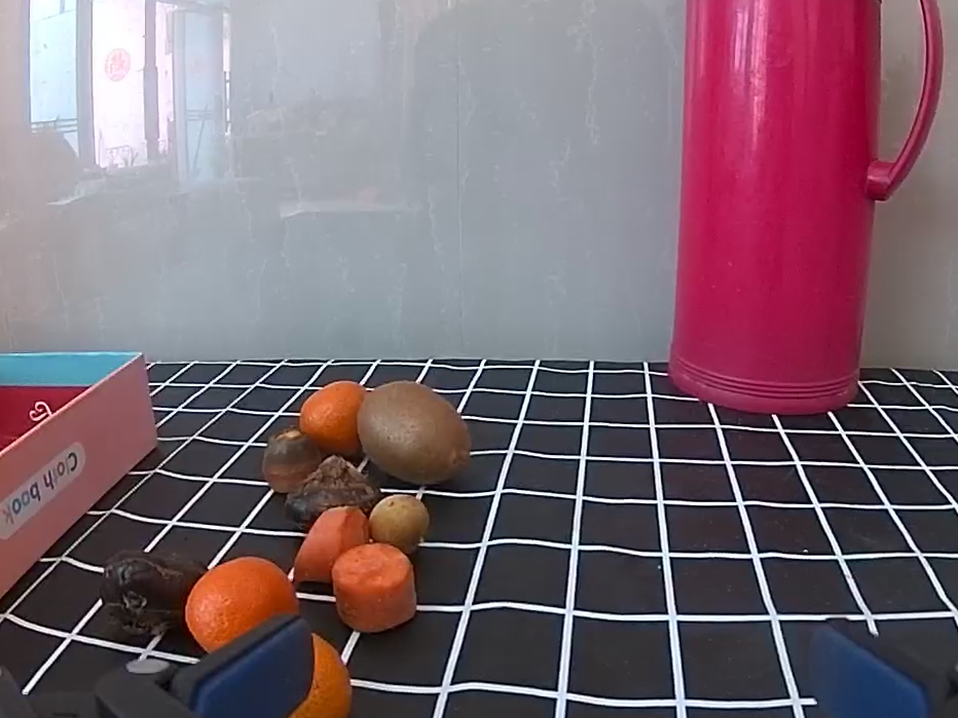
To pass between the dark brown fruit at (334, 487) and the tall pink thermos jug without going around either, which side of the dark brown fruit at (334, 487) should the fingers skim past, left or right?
right
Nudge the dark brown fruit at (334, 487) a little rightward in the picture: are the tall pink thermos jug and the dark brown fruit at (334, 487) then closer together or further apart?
closer together
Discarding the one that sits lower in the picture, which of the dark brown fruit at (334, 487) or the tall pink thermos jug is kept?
the tall pink thermos jug
